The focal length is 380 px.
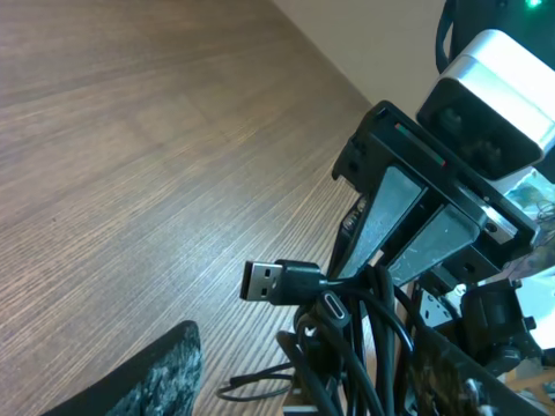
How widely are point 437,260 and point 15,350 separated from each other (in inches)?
11.15

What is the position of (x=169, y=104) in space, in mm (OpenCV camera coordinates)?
(-135, -130, 486)

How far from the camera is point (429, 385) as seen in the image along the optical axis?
0.08 metres

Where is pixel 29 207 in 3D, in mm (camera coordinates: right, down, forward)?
(-203, 0, 327)

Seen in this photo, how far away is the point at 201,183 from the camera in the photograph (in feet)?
1.46

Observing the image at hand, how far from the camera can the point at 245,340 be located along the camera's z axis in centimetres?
37.0

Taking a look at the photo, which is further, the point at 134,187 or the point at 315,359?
the point at 134,187

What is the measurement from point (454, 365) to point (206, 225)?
0.37 m

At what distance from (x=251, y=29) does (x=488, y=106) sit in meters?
0.69

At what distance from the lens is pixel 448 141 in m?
0.15

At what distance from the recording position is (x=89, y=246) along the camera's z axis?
1.103 feet

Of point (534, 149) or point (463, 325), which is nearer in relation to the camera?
point (534, 149)

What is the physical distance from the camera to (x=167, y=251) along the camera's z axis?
375 mm

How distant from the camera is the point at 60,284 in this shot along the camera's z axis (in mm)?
308

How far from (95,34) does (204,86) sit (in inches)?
5.59

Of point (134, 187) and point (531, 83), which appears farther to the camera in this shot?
point (134, 187)

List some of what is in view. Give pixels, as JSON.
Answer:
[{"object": "cables", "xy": [384, 335]}]

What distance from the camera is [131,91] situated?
0.46m
